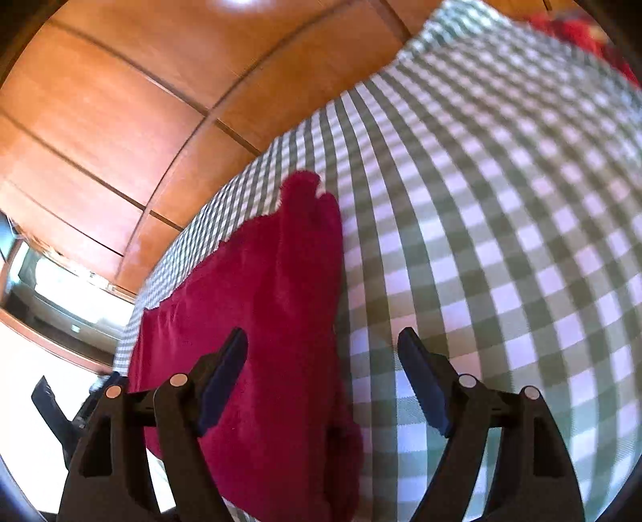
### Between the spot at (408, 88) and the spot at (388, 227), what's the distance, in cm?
21.6cm

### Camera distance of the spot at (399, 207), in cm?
16.7cm

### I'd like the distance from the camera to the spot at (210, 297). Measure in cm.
23.1cm

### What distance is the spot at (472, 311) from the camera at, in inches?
4.2in

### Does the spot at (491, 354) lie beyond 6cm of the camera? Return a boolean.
True

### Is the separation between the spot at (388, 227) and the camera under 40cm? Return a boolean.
True

